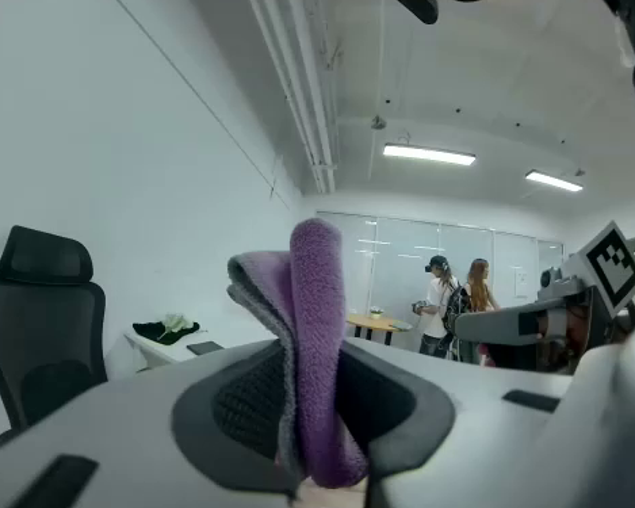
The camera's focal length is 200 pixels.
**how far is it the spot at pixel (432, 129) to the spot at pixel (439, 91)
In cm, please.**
56.9

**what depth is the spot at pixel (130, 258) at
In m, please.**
0.783

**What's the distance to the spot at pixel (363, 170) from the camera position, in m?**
3.410

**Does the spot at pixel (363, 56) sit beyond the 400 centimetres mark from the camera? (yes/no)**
No.

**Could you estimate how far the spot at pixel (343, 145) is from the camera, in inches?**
128.6

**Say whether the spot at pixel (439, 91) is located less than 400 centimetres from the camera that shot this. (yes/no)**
Yes.

